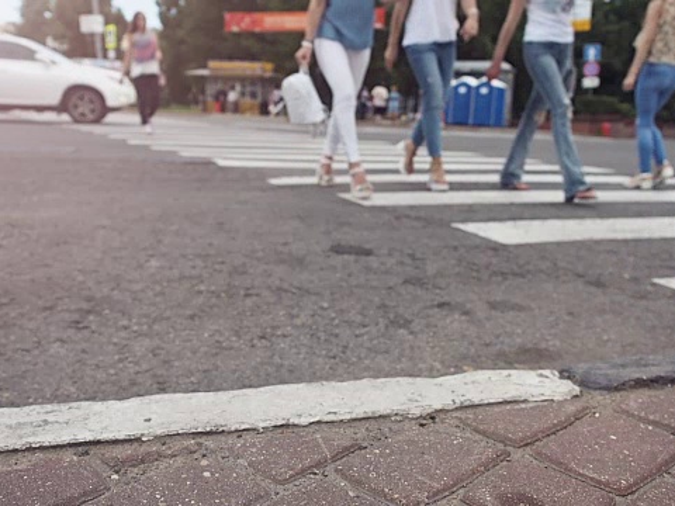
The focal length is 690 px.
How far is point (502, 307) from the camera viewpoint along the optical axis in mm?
2711

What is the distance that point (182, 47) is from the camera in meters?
49.6

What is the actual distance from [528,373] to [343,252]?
1.55 meters

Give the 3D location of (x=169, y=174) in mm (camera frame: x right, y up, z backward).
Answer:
(-1472, 685, -6072)

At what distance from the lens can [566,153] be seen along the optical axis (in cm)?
514

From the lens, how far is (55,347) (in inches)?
84.4

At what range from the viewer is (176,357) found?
6.90ft

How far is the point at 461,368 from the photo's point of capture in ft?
6.88

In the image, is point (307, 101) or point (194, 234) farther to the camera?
point (307, 101)

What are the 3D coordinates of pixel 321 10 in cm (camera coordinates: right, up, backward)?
(-11, 168, -476)

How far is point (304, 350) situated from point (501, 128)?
25061 mm

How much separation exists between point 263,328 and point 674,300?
1757 mm

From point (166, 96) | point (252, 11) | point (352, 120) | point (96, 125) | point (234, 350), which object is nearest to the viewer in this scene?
point (234, 350)

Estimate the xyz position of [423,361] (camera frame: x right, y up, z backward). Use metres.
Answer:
(0.27, -0.34, -2.14)

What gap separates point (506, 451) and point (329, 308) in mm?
1124

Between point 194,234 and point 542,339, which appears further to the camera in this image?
point 194,234

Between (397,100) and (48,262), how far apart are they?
28837 millimetres

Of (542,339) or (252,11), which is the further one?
(252,11)

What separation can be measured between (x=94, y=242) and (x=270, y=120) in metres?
25.7

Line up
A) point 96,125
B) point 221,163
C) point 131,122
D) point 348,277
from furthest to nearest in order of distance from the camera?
point 131,122 > point 96,125 > point 221,163 > point 348,277

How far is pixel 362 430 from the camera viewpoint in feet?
5.55

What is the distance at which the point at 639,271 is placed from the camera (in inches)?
129

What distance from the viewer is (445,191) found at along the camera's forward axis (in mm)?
5491
